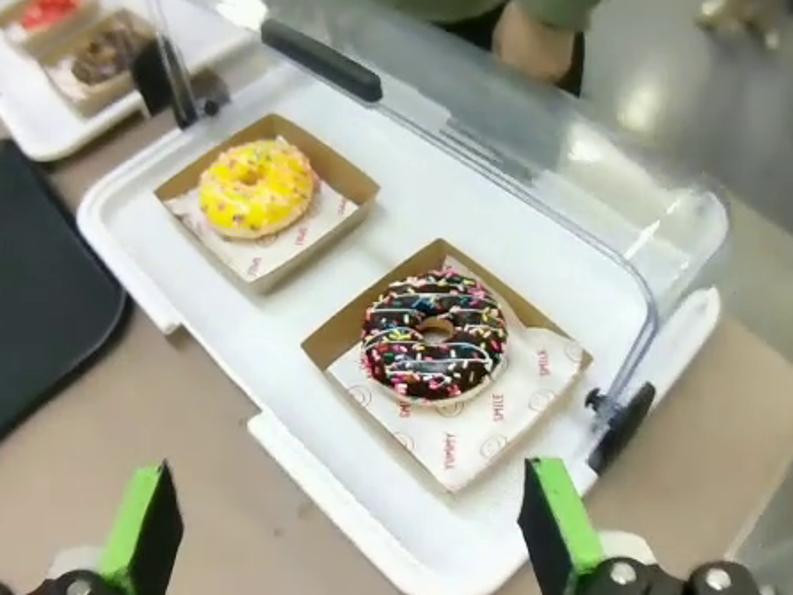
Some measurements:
true width of the yellow donut: 0.089 meters
distance between the little brown cardboard tray at (344, 180) and the yellow donut at (256, 189): 0.071 meters
range to the yellow donut: 0.469 meters
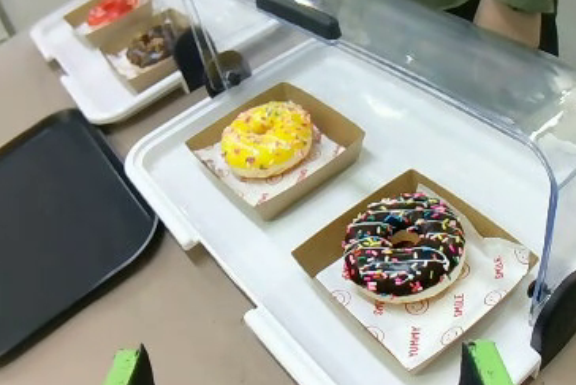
distance between the yellow donut at (269, 137) and the little brown cardboard tray at (284, 189): 0.049 meters
range to the yellow donut: 0.518 meters
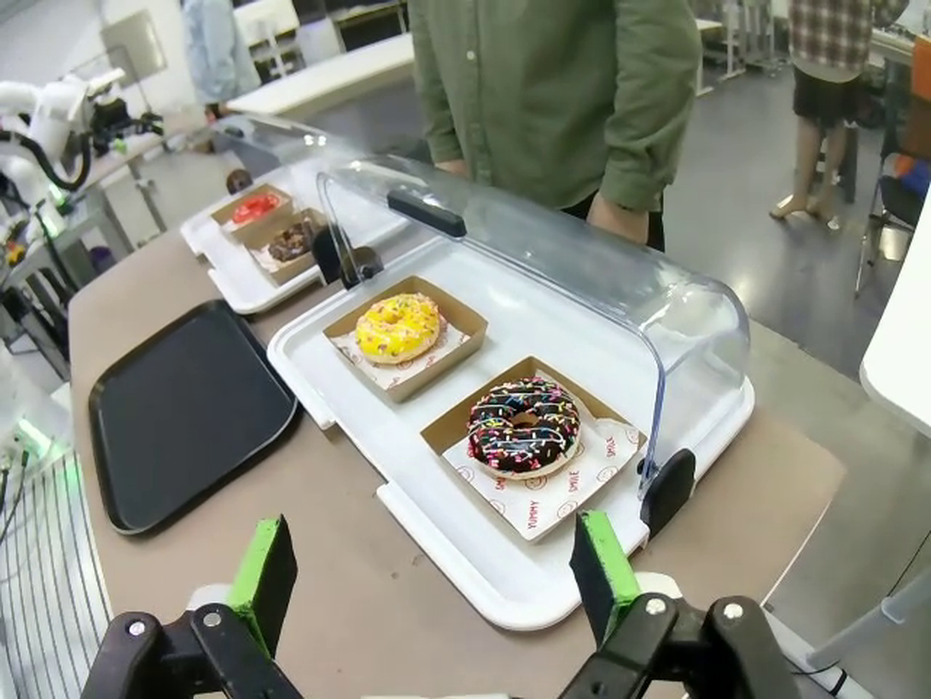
distance between the little brown cardboard tray at (460, 341) and the yellow donut at (399, 328): 0.066 meters
range to the yellow donut: 0.516 meters
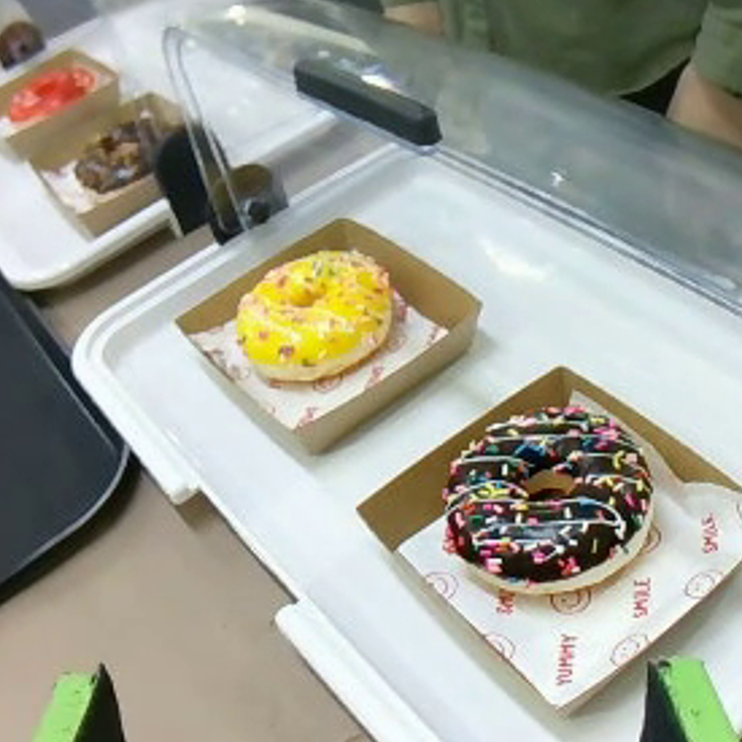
distance between the yellow donut at (319, 311) and the little brown cardboard tray at (344, 400): 0.049 meters
range to the little brown cardboard tray at (344, 400): 0.515 meters
